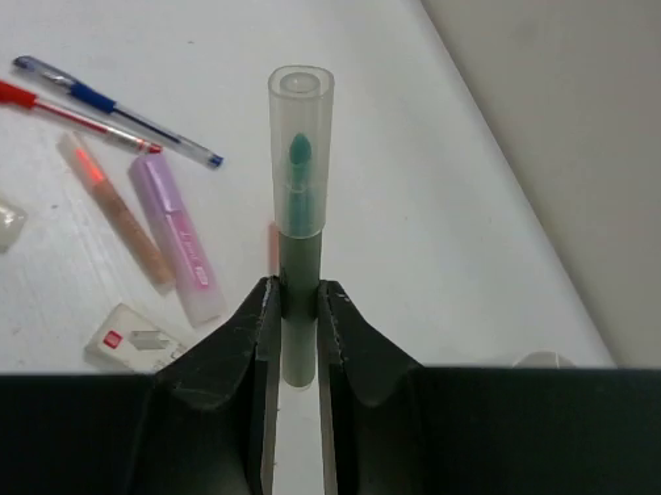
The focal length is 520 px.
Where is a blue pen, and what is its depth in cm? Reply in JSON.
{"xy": [82, 92], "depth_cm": 34.1}
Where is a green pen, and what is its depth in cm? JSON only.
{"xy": [300, 89], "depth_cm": 10.5}
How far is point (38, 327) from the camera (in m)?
0.28
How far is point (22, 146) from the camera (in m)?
0.32
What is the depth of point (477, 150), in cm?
60.1
